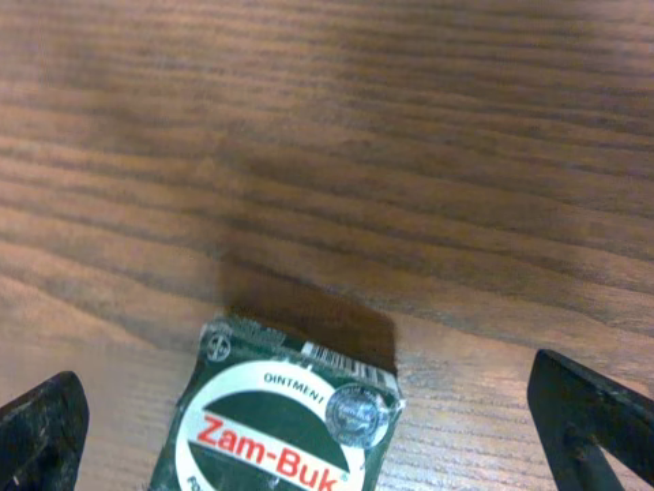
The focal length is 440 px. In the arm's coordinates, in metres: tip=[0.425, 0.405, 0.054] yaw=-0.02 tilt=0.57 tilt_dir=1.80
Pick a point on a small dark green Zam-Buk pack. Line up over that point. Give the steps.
Small dark green Zam-Buk pack: at (289, 411)
Where the gripper would land: (313, 378)
Error right in the picture ≈ -0.008 m
Error up in the picture ≈ -0.010 m
Picture right, in the arm's axes = (cos(yaw), sin(yaw)) = (cos(-0.02), sin(-0.02)) = (1.000, -0.020)
Picture up, in the arm's axes = (-sin(yaw), cos(yaw)) = (0.020, 1.000)
Move = error right × picture right + error up × picture up = -0.008 × (1.000, -0.020) + (-0.010) × (0.020, 1.000) = (-0.008, -0.010) m
Target = tip + move = (0.425, 0.405) + (-0.008, -0.010) = (0.417, 0.395) m
Distance to move = √((-0.008)² + (-0.010)²) = 0.013 m
Lined up to begin with (within 0.02 m)? 0.013 < 0.02, so yes
